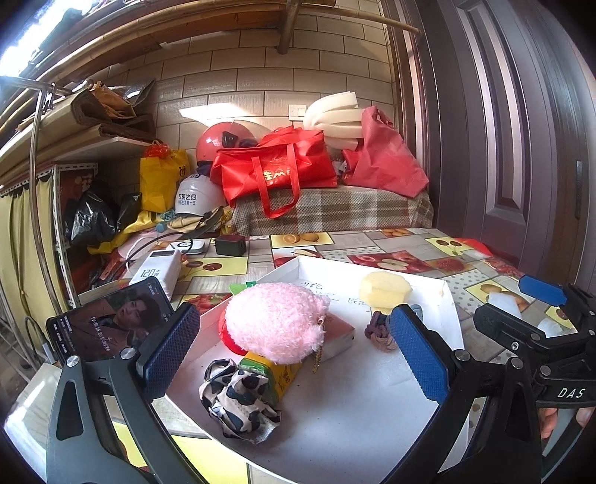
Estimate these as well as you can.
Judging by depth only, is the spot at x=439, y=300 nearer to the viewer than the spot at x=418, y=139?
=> yes
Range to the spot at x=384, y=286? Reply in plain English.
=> The estimated depth of the spot at x=384, y=286 from the camera is 25.4 cm.
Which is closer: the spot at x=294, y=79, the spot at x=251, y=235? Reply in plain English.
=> Between the spot at x=251, y=235 and the spot at x=294, y=79, the nearer to the camera turns out to be the spot at x=251, y=235.
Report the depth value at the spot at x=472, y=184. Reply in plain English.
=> Along the camera's viewing axis, the spot at x=472, y=184 is 73.7 cm out.
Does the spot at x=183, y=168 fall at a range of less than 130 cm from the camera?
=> yes
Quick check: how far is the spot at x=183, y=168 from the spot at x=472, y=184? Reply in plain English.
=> The actual distance between the spot at x=183, y=168 and the spot at x=472, y=184 is close to 121.4 cm.
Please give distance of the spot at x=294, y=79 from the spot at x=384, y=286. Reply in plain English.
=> Measured point to point, the spot at x=294, y=79 and the spot at x=384, y=286 are 108.7 cm apart.
